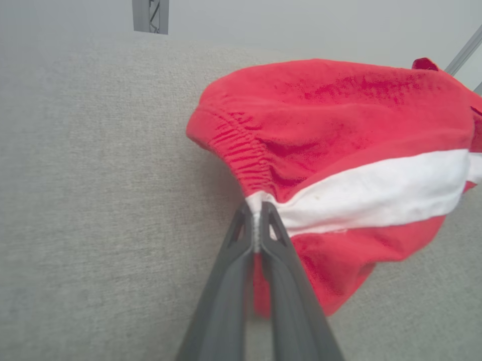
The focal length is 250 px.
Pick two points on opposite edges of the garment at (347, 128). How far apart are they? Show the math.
Actual span ≈ 14.6 cm
Edge pixels: (295, 61), (432, 238)
Span in pixels = √((432 − 295)² + (238 − 61)²) = 224 px
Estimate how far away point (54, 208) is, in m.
0.122
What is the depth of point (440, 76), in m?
0.190
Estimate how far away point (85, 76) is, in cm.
19.5
